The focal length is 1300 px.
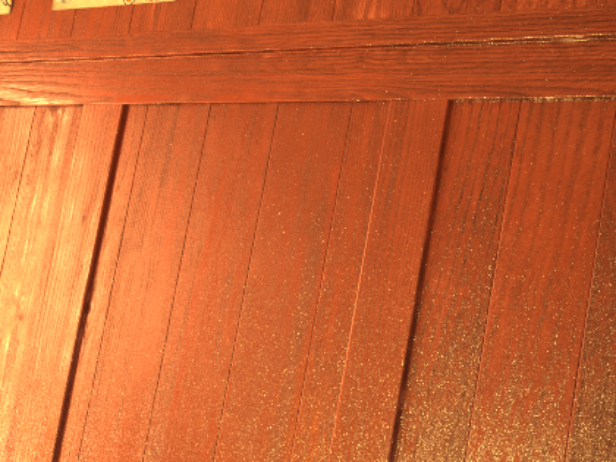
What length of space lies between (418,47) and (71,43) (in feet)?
2.98

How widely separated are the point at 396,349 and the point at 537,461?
32 cm

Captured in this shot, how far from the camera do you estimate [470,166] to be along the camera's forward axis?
7.12 ft

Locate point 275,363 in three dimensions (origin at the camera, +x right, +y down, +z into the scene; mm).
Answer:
(-58, 238, 2339)

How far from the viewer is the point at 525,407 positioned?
201 centimetres

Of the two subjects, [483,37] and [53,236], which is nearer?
[483,37]

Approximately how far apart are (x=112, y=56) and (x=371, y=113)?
0.69m

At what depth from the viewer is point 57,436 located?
8.64 feet

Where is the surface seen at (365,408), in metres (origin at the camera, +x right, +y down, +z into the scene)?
(0.10, 0.30, 2.18)

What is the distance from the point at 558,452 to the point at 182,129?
3.49ft

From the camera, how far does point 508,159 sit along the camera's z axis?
6.98 feet

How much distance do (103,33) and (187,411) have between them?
86 cm

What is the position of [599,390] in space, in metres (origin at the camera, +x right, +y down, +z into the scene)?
(0.44, 0.24, 1.93)

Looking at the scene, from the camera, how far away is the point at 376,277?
2227 millimetres

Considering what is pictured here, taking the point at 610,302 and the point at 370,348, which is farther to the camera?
the point at 370,348

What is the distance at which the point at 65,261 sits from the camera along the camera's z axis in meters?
2.73

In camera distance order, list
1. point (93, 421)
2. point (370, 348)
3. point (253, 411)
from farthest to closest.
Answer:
point (93, 421)
point (253, 411)
point (370, 348)

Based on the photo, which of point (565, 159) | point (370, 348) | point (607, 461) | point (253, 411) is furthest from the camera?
point (253, 411)

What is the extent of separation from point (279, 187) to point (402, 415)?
0.52 m

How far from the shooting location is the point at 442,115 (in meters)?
2.22

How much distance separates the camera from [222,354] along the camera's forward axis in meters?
2.42

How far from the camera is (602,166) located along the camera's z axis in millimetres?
2015

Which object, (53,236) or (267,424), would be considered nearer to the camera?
(267,424)
